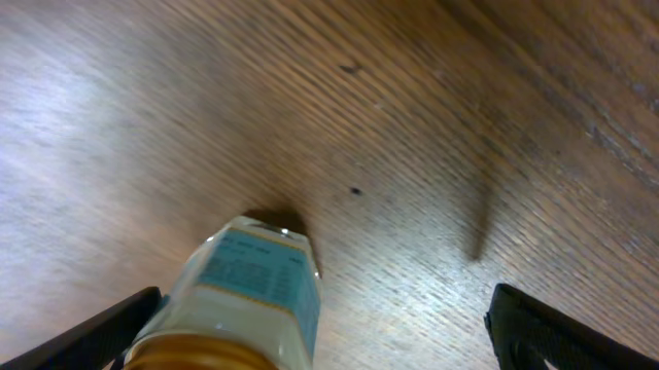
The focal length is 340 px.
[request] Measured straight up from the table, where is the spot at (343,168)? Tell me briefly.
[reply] Measured up from the table, the spot at (343,168) is at 0.0 cm.
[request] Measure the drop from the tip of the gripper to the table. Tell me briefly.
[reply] The fingertips are 1.6 cm off the table.
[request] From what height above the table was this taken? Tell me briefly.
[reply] The camera is 8.4 cm above the table.
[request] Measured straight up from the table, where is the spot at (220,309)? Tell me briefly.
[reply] The spot at (220,309) is 3.4 cm above the table.
